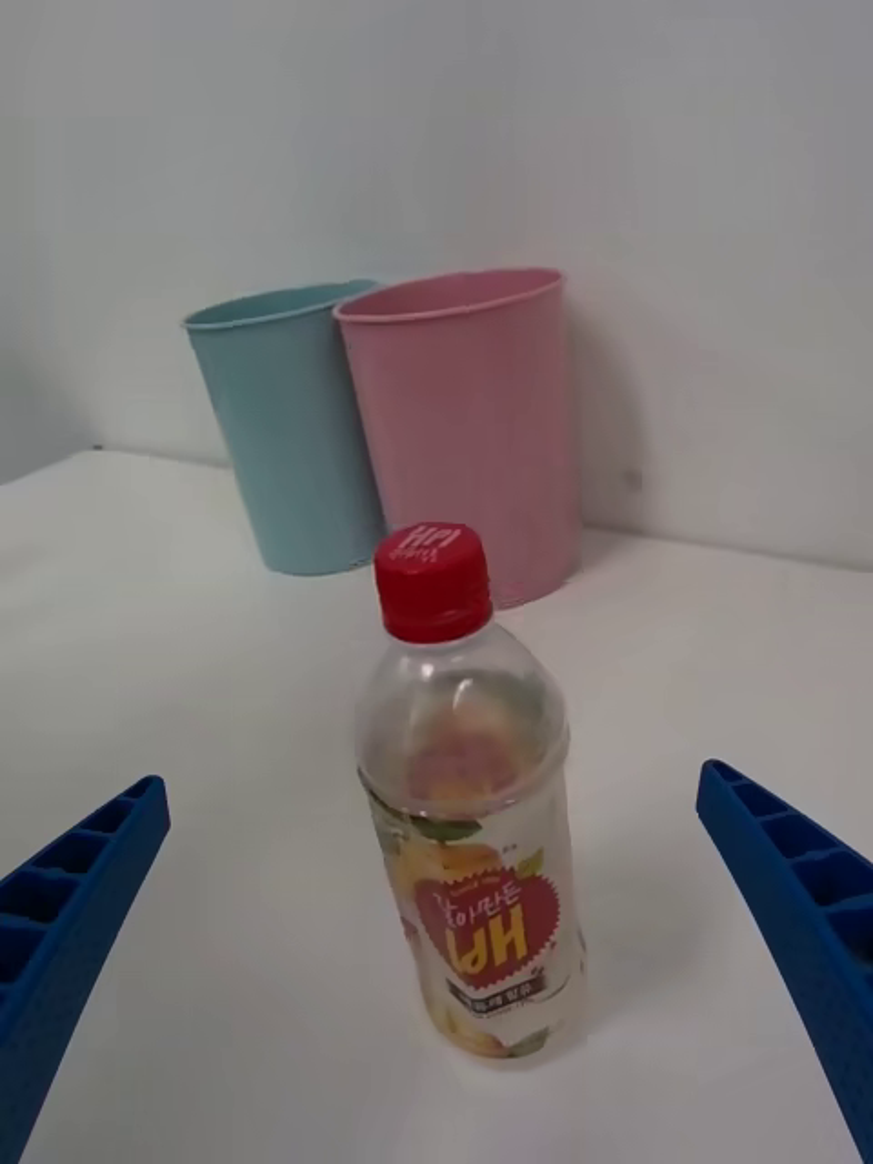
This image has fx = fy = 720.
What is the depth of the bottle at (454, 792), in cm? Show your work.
True size: about 6.0 cm
Endpoints: (368, 799), (564, 784)
Size in pixels = sqrt((564 - 368)^2 + (799 - 784)^2) = 197 px
Distance = focal length * true size / size in pixels = 720 * 6.0 / 197 = 21.9 cm
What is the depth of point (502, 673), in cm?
20.2
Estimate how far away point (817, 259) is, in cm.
43.8
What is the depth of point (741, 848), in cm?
12.2
